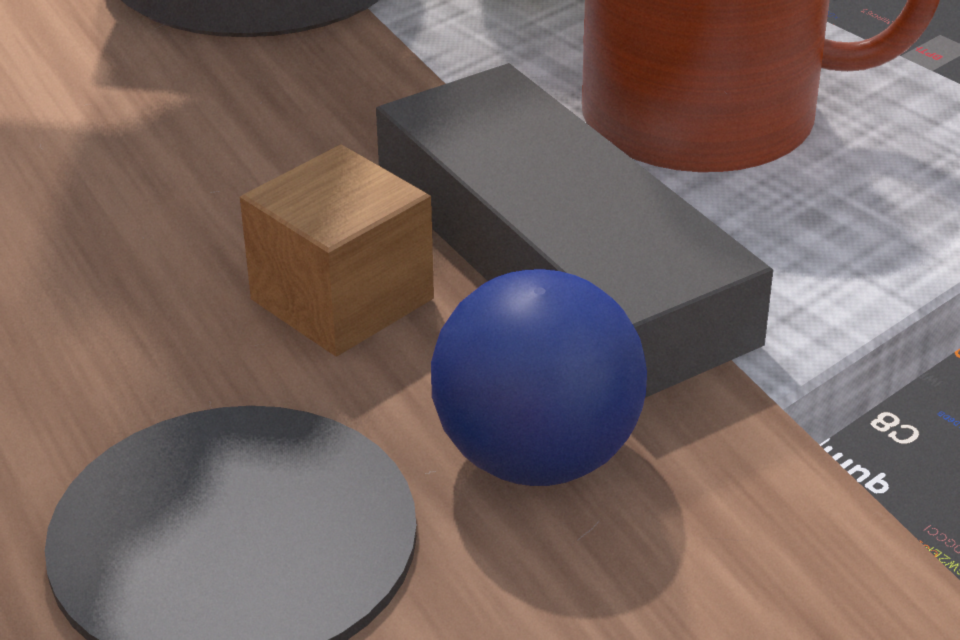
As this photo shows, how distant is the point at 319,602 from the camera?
0.447 meters

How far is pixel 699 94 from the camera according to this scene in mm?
586

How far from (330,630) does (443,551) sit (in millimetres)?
41

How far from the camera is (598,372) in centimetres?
45.2

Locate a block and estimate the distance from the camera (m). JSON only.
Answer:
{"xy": [576, 216], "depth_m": 0.533}

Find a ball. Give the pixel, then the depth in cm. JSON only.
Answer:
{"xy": [538, 377], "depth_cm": 44.8}

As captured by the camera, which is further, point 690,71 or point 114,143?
point 114,143

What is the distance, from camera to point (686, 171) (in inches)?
23.80

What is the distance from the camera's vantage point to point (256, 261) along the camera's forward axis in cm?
53.6

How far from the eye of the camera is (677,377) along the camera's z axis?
1.689ft

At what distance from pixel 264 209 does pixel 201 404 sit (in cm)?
5.9

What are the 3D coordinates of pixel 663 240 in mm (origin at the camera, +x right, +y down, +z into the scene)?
(53, -23, 523)

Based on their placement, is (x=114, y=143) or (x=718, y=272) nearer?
(x=718, y=272)

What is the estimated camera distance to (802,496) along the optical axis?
481mm

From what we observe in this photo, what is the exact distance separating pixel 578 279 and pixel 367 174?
0.304 ft

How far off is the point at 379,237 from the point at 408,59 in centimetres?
16.2

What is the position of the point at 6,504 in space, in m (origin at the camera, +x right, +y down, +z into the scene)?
(-0.126, 0.049, 0.481)

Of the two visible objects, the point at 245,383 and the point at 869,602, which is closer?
the point at 869,602

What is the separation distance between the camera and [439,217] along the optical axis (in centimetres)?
57.0
